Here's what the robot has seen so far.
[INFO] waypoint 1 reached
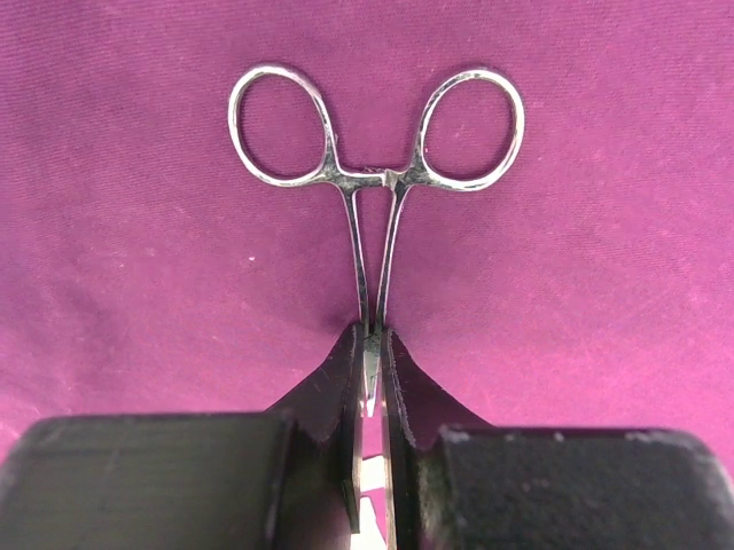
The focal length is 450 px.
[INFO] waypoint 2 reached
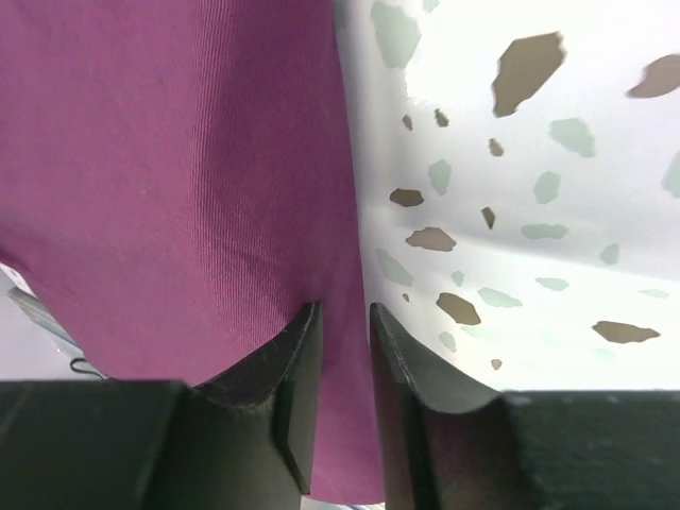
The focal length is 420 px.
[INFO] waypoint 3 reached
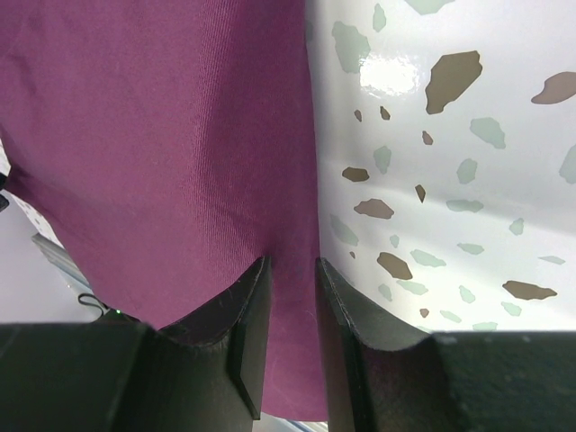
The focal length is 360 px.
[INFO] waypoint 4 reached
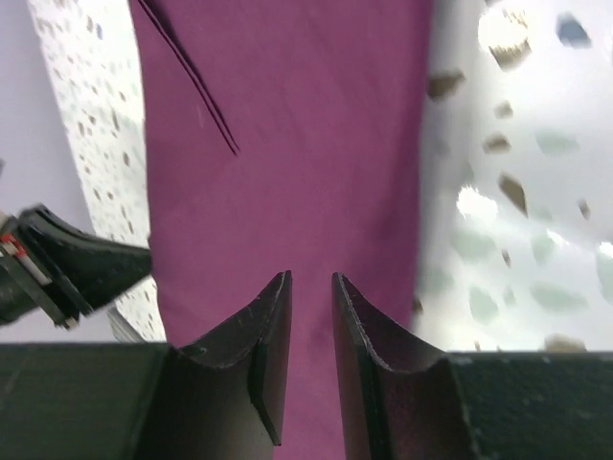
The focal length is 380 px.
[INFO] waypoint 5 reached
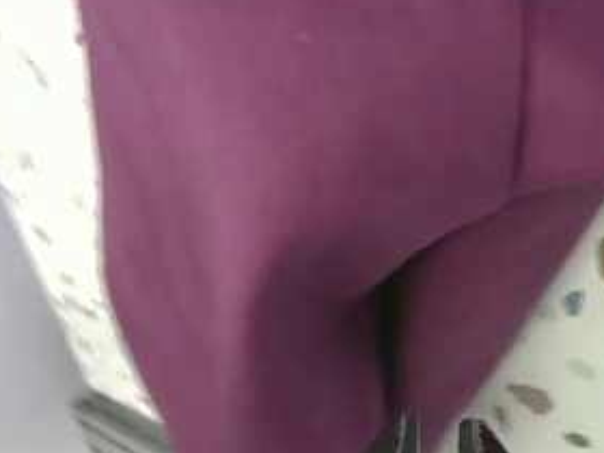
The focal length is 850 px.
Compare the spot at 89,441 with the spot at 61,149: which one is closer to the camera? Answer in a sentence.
Looking at the spot at 89,441 and the spot at 61,149, the camera sits closer to the spot at 61,149.
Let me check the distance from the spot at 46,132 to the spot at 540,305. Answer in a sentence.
Measured point to point, the spot at 46,132 and the spot at 540,305 are 40.1 cm apart.
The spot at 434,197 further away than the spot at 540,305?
No.
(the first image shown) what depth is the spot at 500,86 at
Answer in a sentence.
The spot at 500,86 sits 9.4 cm from the camera.
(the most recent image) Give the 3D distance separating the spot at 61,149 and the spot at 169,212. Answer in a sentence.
Measured point to point, the spot at 61,149 and the spot at 169,212 are 28.6 cm apart.
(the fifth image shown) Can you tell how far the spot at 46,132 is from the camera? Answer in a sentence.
From the lens, the spot at 46,132 is about 58.4 cm away.
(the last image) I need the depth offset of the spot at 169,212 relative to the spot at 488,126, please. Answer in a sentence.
Along the optical axis, the spot at 169,212 lies beyond the spot at 488,126 by 14.5 cm.
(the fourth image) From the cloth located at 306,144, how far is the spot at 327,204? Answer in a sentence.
The estimated distance from the spot at 327,204 to the cloth located at 306,144 is 3.8 cm.
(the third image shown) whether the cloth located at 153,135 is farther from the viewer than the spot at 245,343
Yes.
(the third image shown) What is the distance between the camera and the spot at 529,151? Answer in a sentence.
The spot at 529,151 sits 12.1 cm from the camera.
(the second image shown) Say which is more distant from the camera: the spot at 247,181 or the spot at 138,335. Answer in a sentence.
Between the spot at 247,181 and the spot at 138,335, the more distant from the lens is the spot at 138,335.
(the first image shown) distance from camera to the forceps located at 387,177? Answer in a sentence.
Along the camera's viewing axis, the forceps located at 387,177 are 10.9 cm out.
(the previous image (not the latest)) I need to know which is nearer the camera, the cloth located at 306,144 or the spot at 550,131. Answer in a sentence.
For the cloth located at 306,144 versus the spot at 550,131, closer to the camera is the spot at 550,131.
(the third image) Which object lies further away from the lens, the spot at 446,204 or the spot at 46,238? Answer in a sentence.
Of the pair the spot at 446,204 and the spot at 46,238, the one farther out is the spot at 46,238.
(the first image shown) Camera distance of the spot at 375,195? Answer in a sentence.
Looking through the camera, the spot at 375,195 is about 11.3 cm away.
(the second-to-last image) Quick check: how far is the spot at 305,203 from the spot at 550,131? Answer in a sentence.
As the crow flies, the spot at 305,203 to the spot at 550,131 is 13.5 cm.
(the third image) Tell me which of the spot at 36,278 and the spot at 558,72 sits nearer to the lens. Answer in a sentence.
Of the spot at 36,278 and the spot at 558,72, the one in front from the camera's view is the spot at 558,72.
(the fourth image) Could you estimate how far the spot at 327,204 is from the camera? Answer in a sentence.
The camera is separated from the spot at 327,204 by 22.4 cm.
